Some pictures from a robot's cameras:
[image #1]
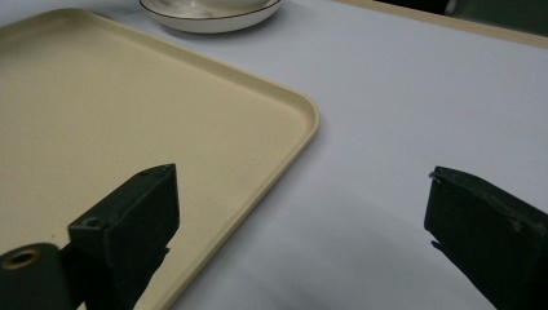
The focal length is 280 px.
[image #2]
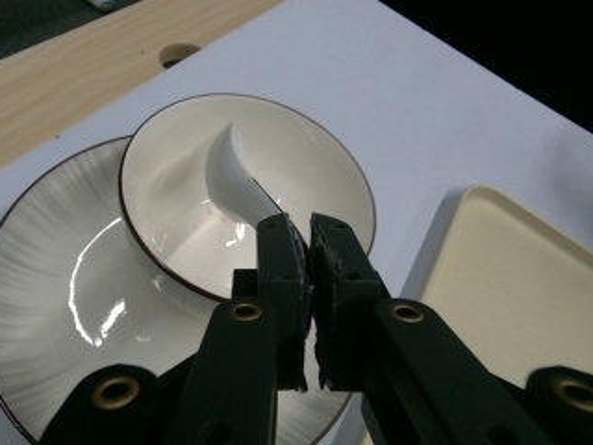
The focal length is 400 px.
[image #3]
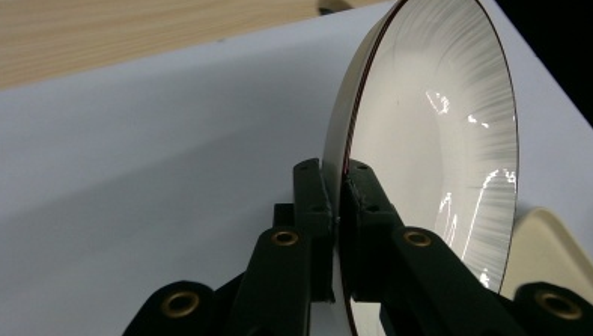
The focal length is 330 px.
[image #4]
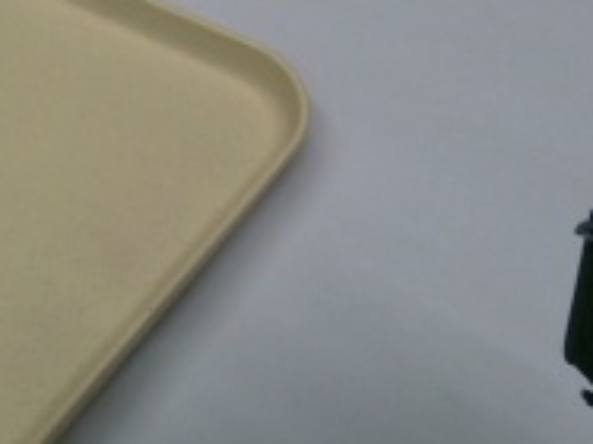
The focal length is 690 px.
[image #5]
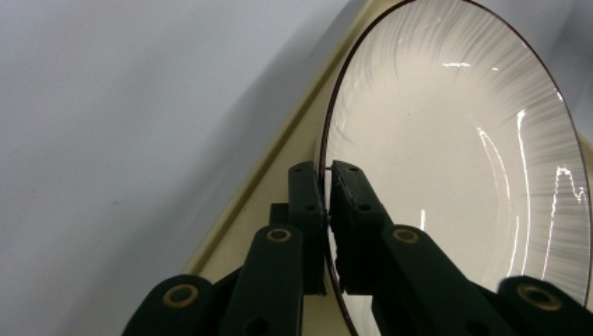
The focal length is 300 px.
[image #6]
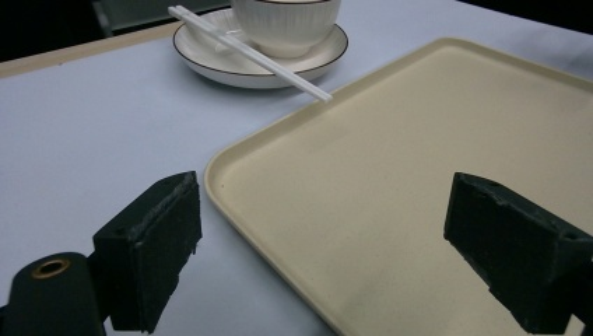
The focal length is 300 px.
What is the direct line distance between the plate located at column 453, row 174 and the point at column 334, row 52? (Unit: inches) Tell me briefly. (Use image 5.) 3.8 inches or so.
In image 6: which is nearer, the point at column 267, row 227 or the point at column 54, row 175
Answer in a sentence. The point at column 267, row 227 is nearer the lens.
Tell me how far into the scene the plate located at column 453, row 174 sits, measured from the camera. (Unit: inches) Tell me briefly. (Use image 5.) Roughly 6.9 inches.
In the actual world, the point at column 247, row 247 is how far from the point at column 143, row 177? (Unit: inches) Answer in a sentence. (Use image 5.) It's about 2.1 inches.
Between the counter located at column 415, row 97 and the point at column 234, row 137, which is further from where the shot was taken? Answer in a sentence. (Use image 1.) That's the counter located at column 415, row 97.
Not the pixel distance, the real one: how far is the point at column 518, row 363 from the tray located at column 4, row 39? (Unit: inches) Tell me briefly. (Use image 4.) Estimated: 7.7 inches.
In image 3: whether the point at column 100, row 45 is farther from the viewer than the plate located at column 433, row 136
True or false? True.
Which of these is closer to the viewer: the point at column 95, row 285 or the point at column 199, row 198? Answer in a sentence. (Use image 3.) I'd say the point at column 95, row 285.
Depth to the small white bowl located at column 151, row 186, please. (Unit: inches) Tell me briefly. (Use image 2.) Around 7.3 inches.
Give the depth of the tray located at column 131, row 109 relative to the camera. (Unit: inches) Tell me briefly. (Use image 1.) Roughly 9.4 inches.
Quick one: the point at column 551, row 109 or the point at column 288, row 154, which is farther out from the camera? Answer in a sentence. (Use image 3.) The point at column 551, row 109 is the more distant one.
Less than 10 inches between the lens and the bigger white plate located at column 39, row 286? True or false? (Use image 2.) True.
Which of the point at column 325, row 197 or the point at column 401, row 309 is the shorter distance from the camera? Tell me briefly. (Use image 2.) The point at column 401, row 309.
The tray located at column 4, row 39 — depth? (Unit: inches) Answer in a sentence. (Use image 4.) It's about 9.2 inches away.
